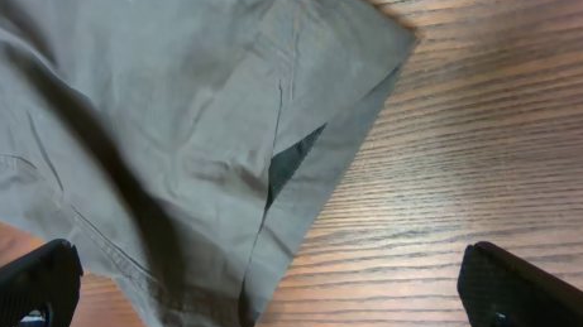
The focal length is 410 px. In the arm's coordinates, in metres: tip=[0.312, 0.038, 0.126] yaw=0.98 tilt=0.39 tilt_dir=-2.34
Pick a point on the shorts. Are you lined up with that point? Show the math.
Shorts: pixel (122, 77)
Spot straight below the gripper: (369, 95)
Offset right in the picture ≈ -0.148 m
Offset up in the picture ≈ -0.002 m
Picture right, in the arm's axes = (cos(yaw), sin(yaw)) = (cos(0.98), sin(0.98)) = (0.557, 0.830)
Picture up, in the arm's axes = (-sin(yaw), cos(yaw)) = (-0.830, 0.557)
Move = offset right · picture right + offset up · picture up = -0.148 · (0.557, 0.830) + (-0.002) · (-0.830, 0.557) = (-0.081, -0.124) m
New position = tip + move = (0.312, 0.038) + (-0.081, -0.124) = (0.231, -0.086) m
Length of the move = √((-0.081)² + (-0.124)²) = 0.148 m
Lined up (within 0.02 m)? 0.148 ≥ 0.02, so no
